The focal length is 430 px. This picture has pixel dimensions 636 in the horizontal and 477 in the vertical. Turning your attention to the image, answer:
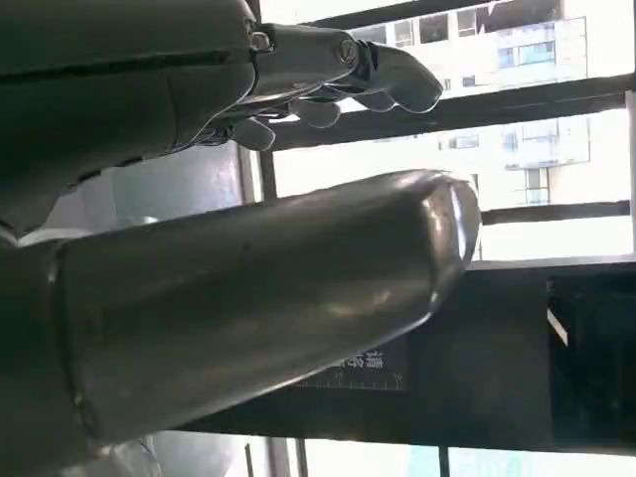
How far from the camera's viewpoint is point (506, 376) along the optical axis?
0.912 ft

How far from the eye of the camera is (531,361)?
0.27 metres

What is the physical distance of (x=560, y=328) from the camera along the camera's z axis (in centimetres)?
26.9

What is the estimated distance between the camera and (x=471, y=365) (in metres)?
0.28

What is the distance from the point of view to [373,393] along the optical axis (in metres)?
0.30

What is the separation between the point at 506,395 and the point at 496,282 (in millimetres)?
75

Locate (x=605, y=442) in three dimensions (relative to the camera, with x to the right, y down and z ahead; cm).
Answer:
(18.1, 12.9, 26.5)

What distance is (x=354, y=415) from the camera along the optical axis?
306 millimetres

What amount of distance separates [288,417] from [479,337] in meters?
0.15

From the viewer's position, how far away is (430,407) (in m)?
0.29

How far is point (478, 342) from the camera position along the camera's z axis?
280mm

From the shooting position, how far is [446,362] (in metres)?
0.29

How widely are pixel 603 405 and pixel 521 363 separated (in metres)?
0.06

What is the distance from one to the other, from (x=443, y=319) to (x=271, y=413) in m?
0.15

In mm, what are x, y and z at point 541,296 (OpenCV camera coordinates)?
(142, 37, 270)

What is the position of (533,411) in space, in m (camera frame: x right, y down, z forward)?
(0.140, 0.113, 0.275)
